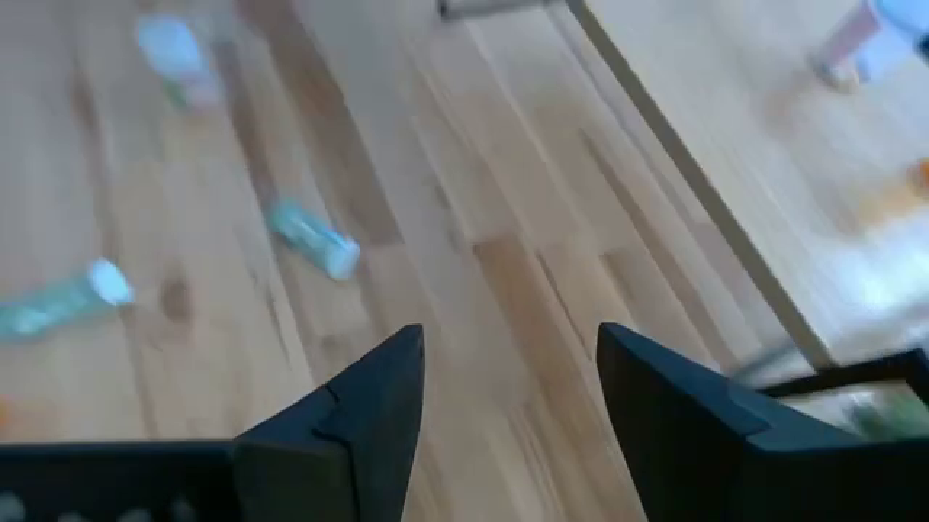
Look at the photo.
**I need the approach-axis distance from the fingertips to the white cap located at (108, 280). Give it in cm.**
Looks like 16.0 cm.

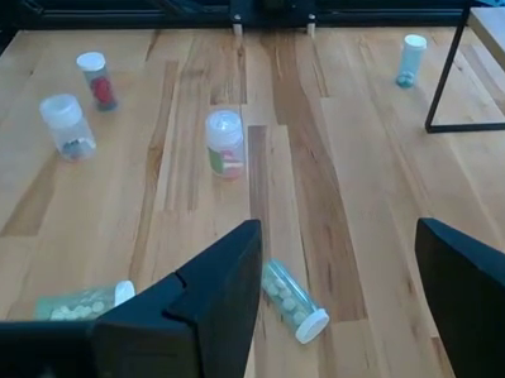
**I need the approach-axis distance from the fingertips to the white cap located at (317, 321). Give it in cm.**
Looks like 13.8 cm.

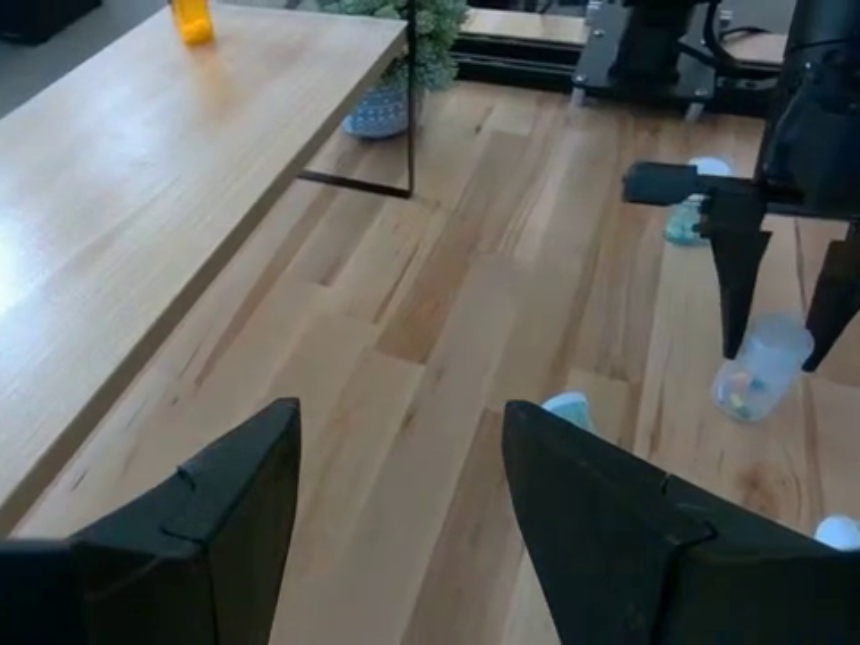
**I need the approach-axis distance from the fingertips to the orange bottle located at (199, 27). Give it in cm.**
Looks like 34.2 cm.

